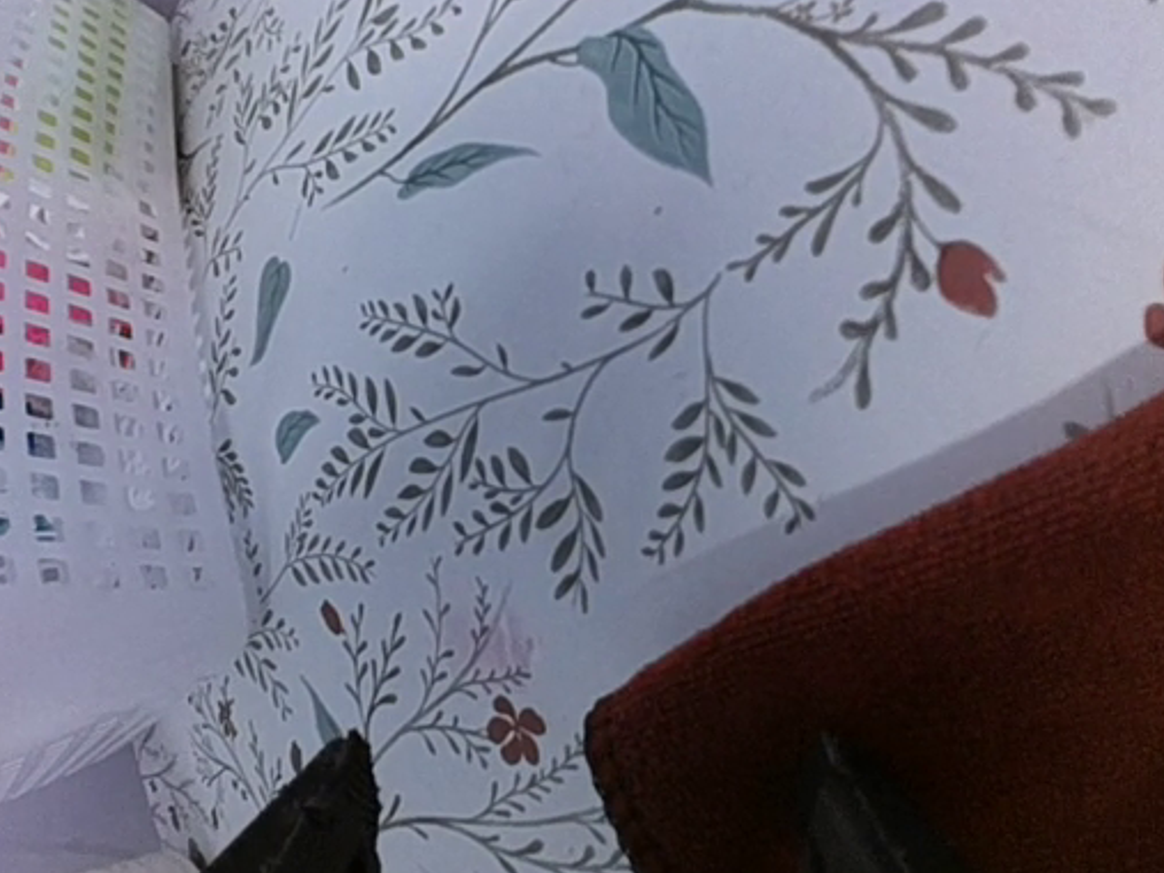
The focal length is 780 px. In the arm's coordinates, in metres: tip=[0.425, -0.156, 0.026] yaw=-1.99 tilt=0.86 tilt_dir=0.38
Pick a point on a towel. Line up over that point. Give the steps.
Towel: at (1080, 655)
Going straight down, the gripper lands at: (622, 762)
Error right in the picture ≈ 0.057 m
Error up in the picture ≈ 0.019 m
Picture right, in the arm's axes = (cos(yaw), sin(yaw)) = (cos(-1.99), sin(-1.99)) = (-0.407, -0.913)
Picture up, in the arm's axes = (-sin(yaw), cos(yaw)) = (0.913, -0.407)
Move = error right × picture right + error up × picture up = 0.057 × (-0.407, -0.913) + 0.019 × (0.913, -0.407) = (-0.006, -0.060) m
Target = tip + move = (0.425, -0.156) + (-0.006, -0.060) = (0.419, -0.216) m
Length of the move = √((-0.006)² + (-0.060)²) = 0.060 m
Lined up before moving (within 0.02 m)? 0.060 ≥ 0.02, so no
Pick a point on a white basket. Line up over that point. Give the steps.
White basket: at (53, 586)
Going straight down, the gripper lands at: (622, 762)
Error right in the picture ≈ -0.119 m
Error up in the picture ≈ 0.012 m
Picture right, in the arm's axes = (cos(yaw), sin(yaw)) = (cos(-1.99), sin(-1.99)) = (-0.407, -0.913)
Picture up, in the arm's axes = (-sin(yaw), cos(yaw)) = (0.913, -0.407)
Move = error right × picture right + error up × picture up = -0.119 × (-0.407, -0.913) + 0.012 × (0.913, -0.407) = (0.059, 0.104) m
Target = tip + move = (0.425, -0.156) + (0.059, 0.104) = (0.484, -0.052) m
Length of the move = √(0.059² + 0.104²) = 0.120 m
Lined up before moving (within 0.02 m)? 0.120 ≥ 0.02, so no
